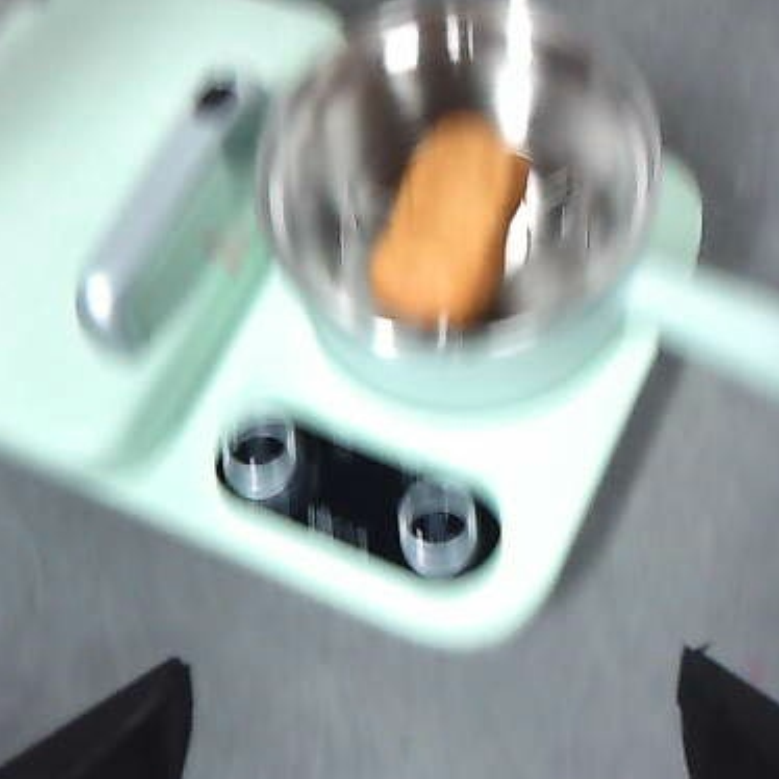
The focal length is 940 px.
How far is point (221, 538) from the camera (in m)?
0.42
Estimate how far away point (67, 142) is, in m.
0.44
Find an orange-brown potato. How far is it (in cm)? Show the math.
Pixel: (438, 261)
Endpoints: (397, 202), (503, 240)
Size in pixels = sqrt((503 - 397)**2 + (240 - 202)**2) = 113 px
True size ~ 4.4 cm
Depth = focal length * true size / size in pixels = 940 * 4.4 / 113 = 36.6 cm
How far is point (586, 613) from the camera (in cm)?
44.4
